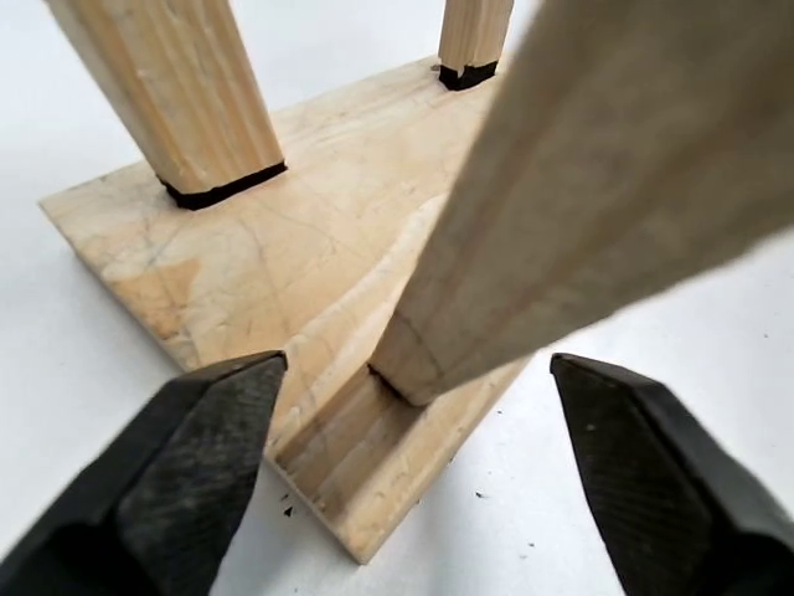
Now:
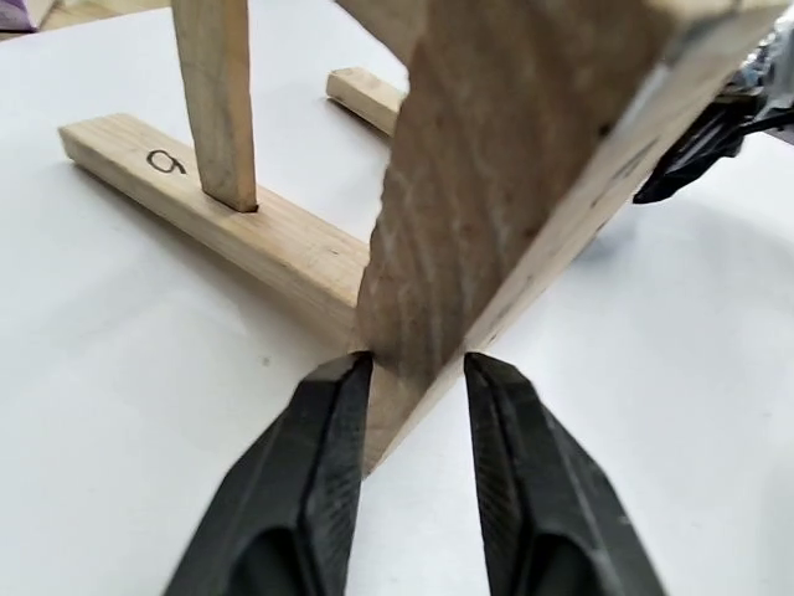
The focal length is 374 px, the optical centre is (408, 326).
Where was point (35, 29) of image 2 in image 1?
out of view
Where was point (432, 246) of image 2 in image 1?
moved
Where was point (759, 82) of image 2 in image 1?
out of view
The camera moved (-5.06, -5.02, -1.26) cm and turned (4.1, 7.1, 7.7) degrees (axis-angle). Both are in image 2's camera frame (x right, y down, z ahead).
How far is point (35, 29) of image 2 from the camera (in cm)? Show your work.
Same point in image 1: out of view, so can't triangulate
Estimated depth: about 30.5 cm
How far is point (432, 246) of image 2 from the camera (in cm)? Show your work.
Same point in image 1: it moved, so can't triangulate
Estimated depth: about 7.1 cm
